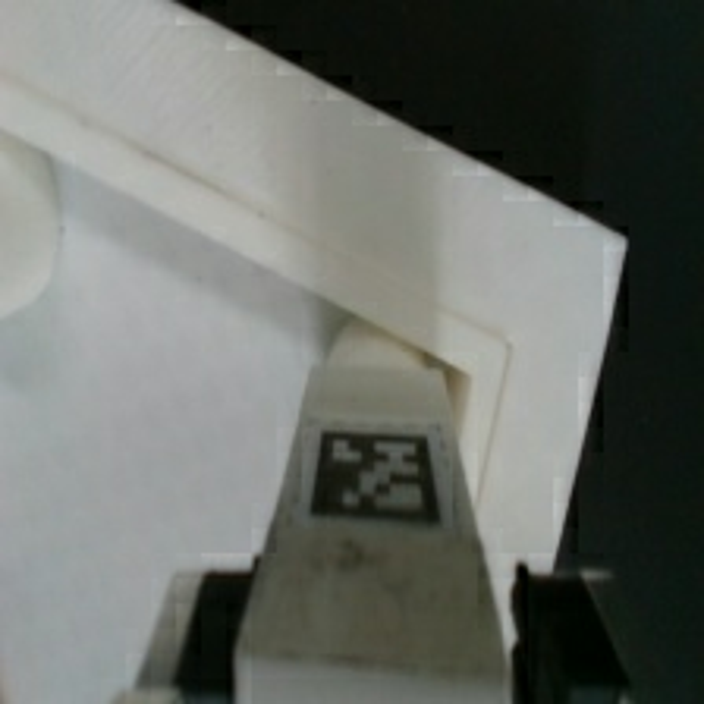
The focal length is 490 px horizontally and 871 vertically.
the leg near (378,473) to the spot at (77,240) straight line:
0.117 m
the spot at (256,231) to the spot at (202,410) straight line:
0.050 m
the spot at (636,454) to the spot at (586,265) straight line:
0.052 m
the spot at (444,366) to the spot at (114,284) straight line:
0.100 m
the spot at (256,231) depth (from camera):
0.121 m
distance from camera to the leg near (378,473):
0.079 m
